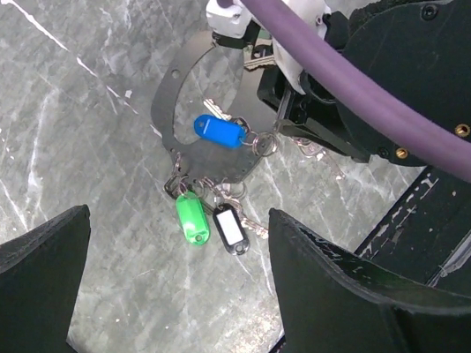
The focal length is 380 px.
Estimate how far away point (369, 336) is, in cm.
6.4
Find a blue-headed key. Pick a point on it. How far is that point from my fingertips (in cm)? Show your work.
Where the fingertips would meet: at (178, 215), depth ≈ 14.9 cm
Blue-headed key: at (217, 130), depth ≈ 35.0 cm
Forward = object depth − fingertip depth = 35.0 − 14.9 = 20.1 cm
Right of the fingertips ≈ 2.8 cm
Down from the fingertips ≈ -5.4 cm
Distance = √(forward² + right² + down²) = √(20.1² + 2.8² + (-5.4)²) = 21.0 cm
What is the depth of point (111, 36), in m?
0.373
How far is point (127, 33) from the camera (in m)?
0.373
